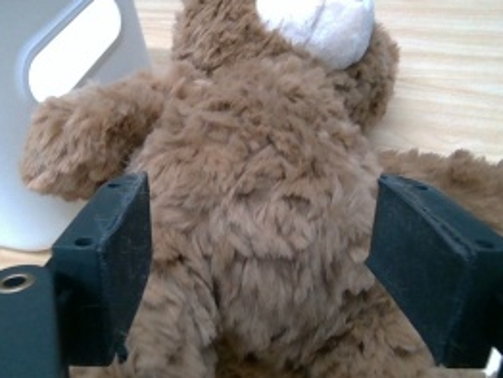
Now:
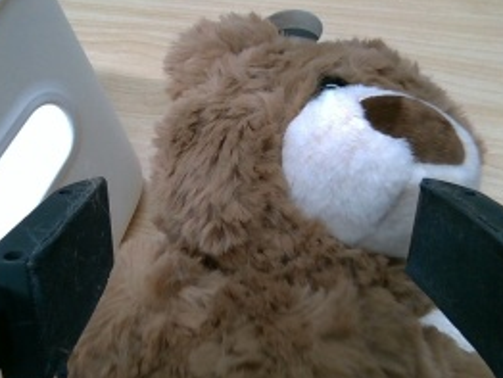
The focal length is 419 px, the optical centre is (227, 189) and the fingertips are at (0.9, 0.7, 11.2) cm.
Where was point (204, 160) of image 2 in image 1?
[209, 13]
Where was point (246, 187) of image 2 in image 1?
[234, 20]
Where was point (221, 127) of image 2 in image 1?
out of view
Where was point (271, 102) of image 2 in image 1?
out of view
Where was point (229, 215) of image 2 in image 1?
[224, 38]
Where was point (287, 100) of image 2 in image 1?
out of view
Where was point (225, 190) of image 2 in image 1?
[221, 26]
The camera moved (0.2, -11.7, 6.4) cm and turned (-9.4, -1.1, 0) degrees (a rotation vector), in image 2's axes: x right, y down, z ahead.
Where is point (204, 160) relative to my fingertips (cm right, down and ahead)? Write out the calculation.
Match in image 1: (209, 13)
Lens distortion: small
With the camera's turn undone = (209, 13) rotated by (9.4, 1.1, 0) degrees = (216, -75)
Shift in y = -75 - 160 = -235 px
Pixels from centre = -75 - 189 = -264 px
Depth = (focal length * move down - pixels from centre * move ahead) / shift = (419 * (-11.7) - (-264) * 6.4) / (-235) = (-4902.3 - (-1689.6)) / (-235) = -3212.7 / (-235) = 13.7 cm
Right of the camera = (x - centre x) * depth / focal length = (204 - 227) * 13.7 / 419 = -0.8 cm
Down from the camera = (y - centre y) * depth / focal length = (160 - 189) * 13.7 / 419 = -0.9 cm
From the fingertips = (right, down, depth) - fingertips = (-0.8, -0.9, 13.7) - (0.9, 0.7, 11.2) = (-1.7, -1.6, 2.5) cm
Between the fingers? no
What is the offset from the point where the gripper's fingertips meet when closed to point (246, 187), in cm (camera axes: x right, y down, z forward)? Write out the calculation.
Match in image 1: (234, 20)
Lens distortion: small
With the camera's turn undone = (234, 20) rotated by (9.4, 1.1, 0) degrees = (243, -67)
Shift in y = -67 - 187 = -254 px
Pixels from centre = -67 - 189 = -256 px
Depth = (focal length * move down - pixels from centre * move ahead) / shift = (419 * (-11.7) - (-256) * 6.4) / (-254) = (-4902.3 - (-1638.4)) / (-254) = -3263.9 / (-254) = 12.8 cm
Right of the camera = (x - centre x) * depth / focal length = (246 - 227) * 12.8 / 419 = 0.6 cm
Down from the camera = (y - centre y) * depth / focal length = (187 - 189) * 12.8 / 419 = -0.1 cm
From the fingertips = (right, down, depth) - fingertips = (0.6, -0.1, 12.8) - (0.9, 0.7, 11.2) = (-0.3, -0.8, 1.6) cm
Between the fingers? no
